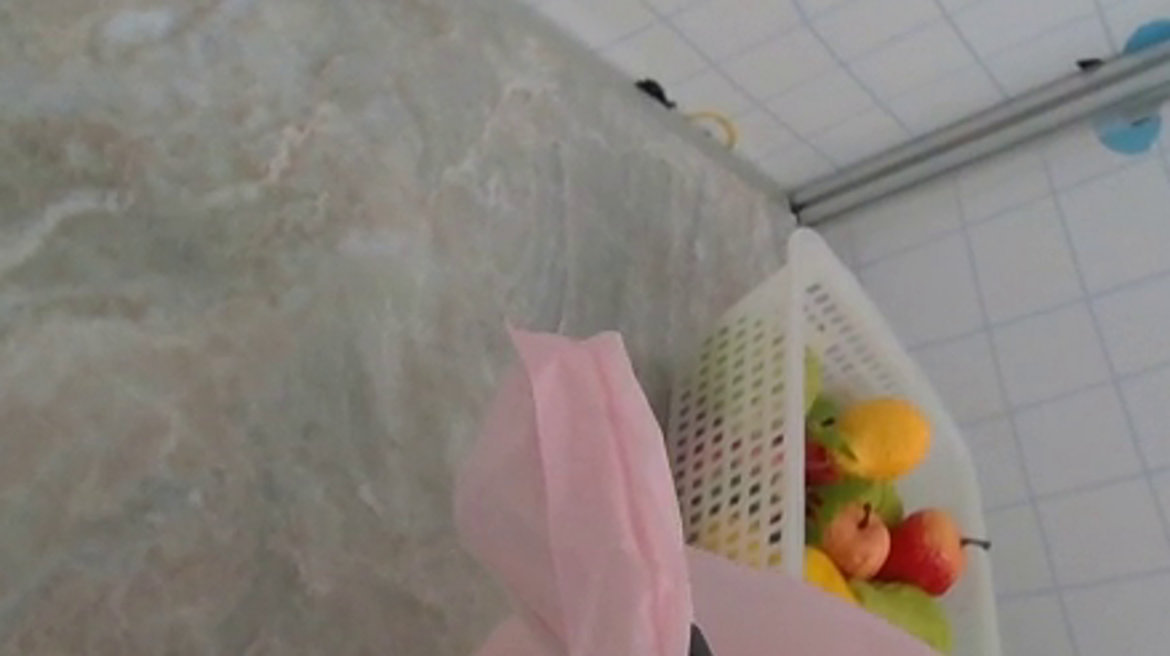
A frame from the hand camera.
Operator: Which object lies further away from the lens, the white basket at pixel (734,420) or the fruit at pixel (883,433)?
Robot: The more distant is the fruit.
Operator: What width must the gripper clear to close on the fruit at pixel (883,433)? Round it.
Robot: Just about 6 cm.
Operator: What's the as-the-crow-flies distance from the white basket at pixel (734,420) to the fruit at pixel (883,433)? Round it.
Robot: Roughly 13 cm in a straight line.
